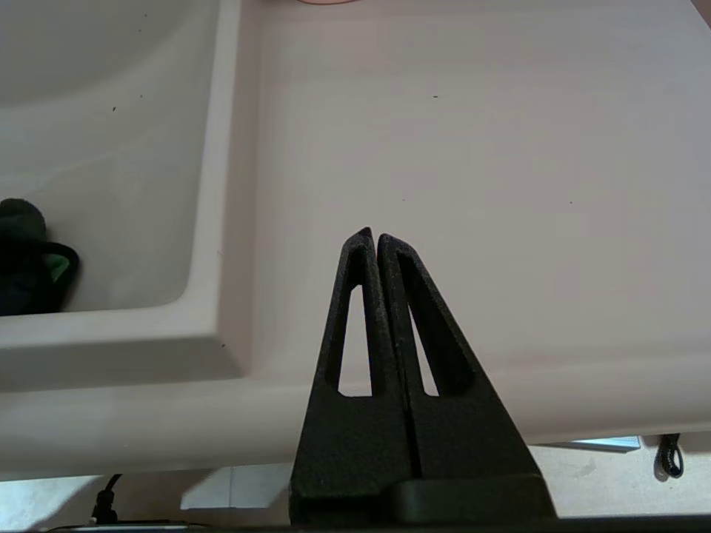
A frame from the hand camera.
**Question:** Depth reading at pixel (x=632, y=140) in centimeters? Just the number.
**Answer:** 32.5

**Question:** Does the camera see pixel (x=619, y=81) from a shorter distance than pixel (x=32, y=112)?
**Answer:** Yes

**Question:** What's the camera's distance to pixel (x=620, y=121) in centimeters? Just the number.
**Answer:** 33.4

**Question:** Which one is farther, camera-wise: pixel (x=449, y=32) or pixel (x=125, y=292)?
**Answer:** pixel (x=449, y=32)

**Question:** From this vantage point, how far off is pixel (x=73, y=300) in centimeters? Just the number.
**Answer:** 30.8

